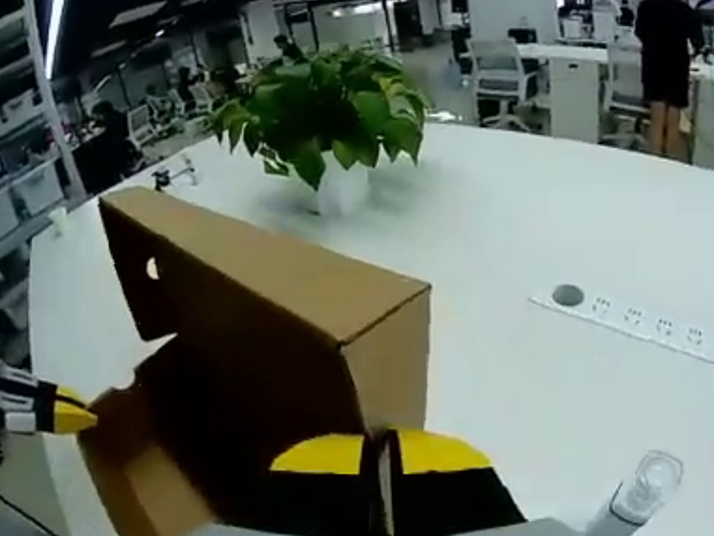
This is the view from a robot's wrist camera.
Question: depth from camera for the point at 458,94
Measure in centimetres. Format: JSON
Answer: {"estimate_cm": 432.1}

Question: Please compute the straight-line distance between the point at 327,207 and the point at 473,120. Measure in centimetres. Format: JSON
Answer: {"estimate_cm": 356.3}

Question: The point at 508,203 is how far from the camera? Measure in centimetres. Format: JSON
Answer: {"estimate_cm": 63.9}

Question: Measure the straight-line distance from the point at 508,203 to the point at 505,263. Measure in centimetres. Format: JSON
Answer: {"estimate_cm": 17.9}

Question: Could you check which is nearer to the camera, the point at 473,120 or the point at 598,387? Format: JSON
Answer: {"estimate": "point at 598,387"}

Question: Check whether the distance from the camera to the point at 505,263 exceeds 120 cm. Format: JSON
Answer: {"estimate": false}

Question: I want to know how far the point at 370,66 is from the camera. Measure in centimetres. Format: JSON
Answer: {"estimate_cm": 59.0}

